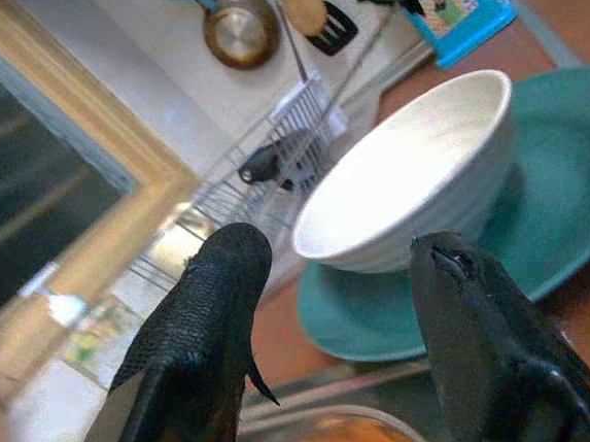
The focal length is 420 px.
**between the bowl at (411, 181) and point (293, 107) which is further from camera**
point (293, 107)

**Estimate depth: point (444, 212). Use millimetres. No need to be exact. Just the number.**
190

**distance from camera to point (382, 29)? Use millimetres. No need to be exact. Just the number.**
706

**Please tell me the depth of point (183, 170) as seen from the camera. Use millimetres. No need to be exact. Just the number.**
793

**what is distance of point (41, 43) to the camera
Use millimetres. No need to be exact. Just the number.**
714

**Please report the distance between the lens and point (189, 71). Use millimetres. No need to be exact. Just the number.**
855

**Could you estimate how far point (221, 139) is from the camera? Use millimetres. No need to be exact. Just the number.**
896

